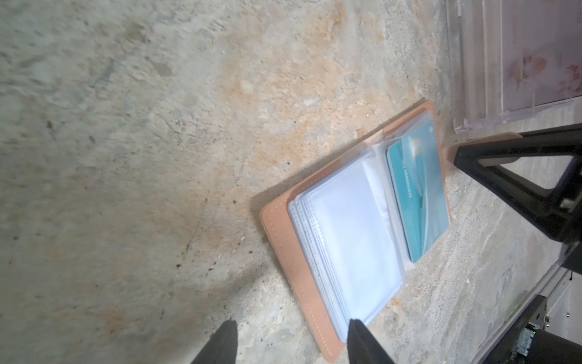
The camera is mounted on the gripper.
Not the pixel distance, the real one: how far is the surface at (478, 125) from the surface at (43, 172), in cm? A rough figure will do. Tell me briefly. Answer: As the crow flies, the surface at (478, 125) to the surface at (43, 172) is 30 cm.
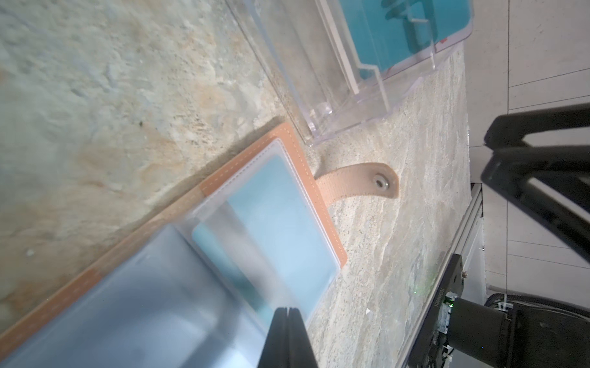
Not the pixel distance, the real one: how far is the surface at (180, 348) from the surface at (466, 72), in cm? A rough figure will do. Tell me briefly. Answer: As the crow flies, the surface at (180, 348) to the surface at (466, 72) is 57 cm.
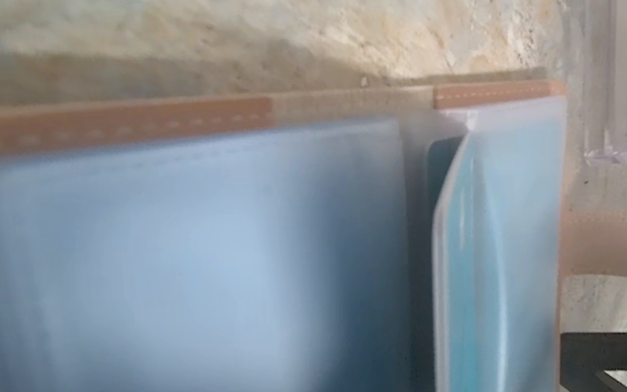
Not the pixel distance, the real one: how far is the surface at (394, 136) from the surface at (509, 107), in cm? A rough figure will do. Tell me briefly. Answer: As the crow flies, the surface at (394, 136) to the surface at (509, 107) is 4 cm.
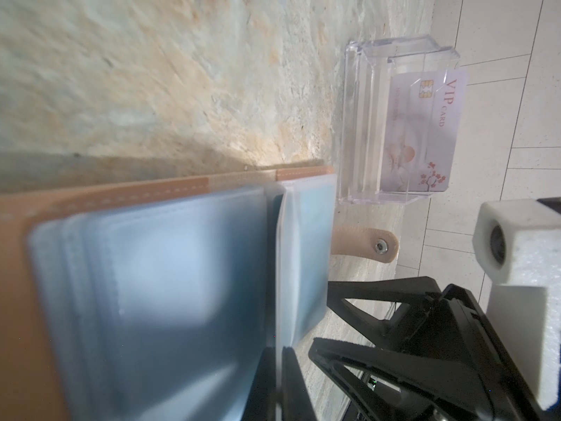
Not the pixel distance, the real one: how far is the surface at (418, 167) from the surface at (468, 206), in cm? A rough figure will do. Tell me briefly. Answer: As the crow flies, the surface at (418, 167) to the surface at (468, 206) is 47 cm.
